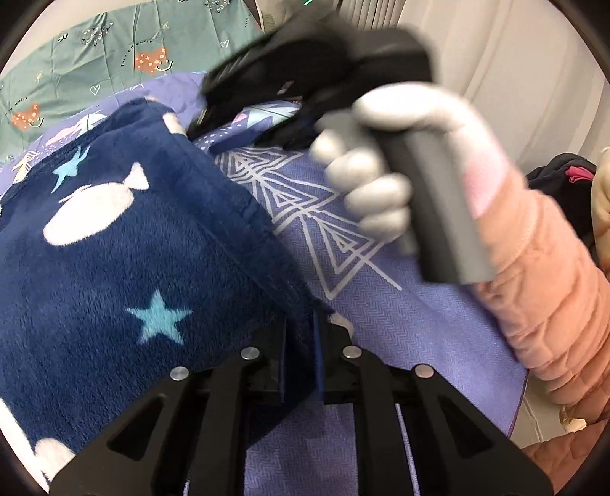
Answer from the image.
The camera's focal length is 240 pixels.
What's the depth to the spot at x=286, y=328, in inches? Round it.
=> 4
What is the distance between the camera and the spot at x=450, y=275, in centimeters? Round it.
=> 9
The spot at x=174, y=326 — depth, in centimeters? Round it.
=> 9
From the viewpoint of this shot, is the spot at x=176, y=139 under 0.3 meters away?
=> Yes
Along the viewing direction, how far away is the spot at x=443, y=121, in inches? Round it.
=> 3
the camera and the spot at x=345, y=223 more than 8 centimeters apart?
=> Yes
